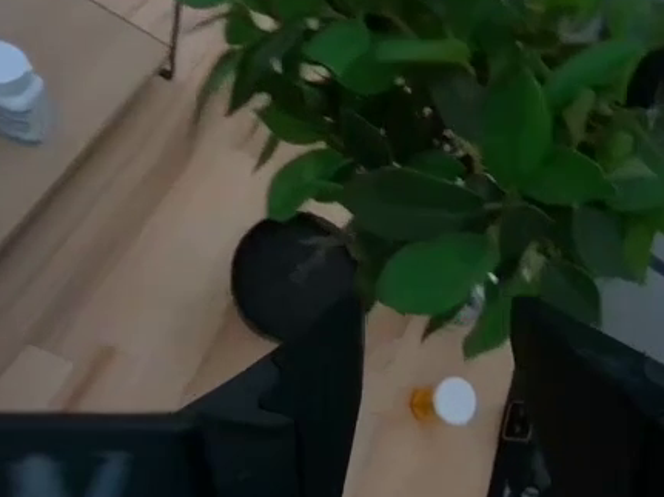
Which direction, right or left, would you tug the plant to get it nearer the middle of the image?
Left
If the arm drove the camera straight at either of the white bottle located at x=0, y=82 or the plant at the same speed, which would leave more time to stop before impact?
The white bottle
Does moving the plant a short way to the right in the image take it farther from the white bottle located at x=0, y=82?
Yes
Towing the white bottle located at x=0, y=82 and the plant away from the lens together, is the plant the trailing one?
Yes
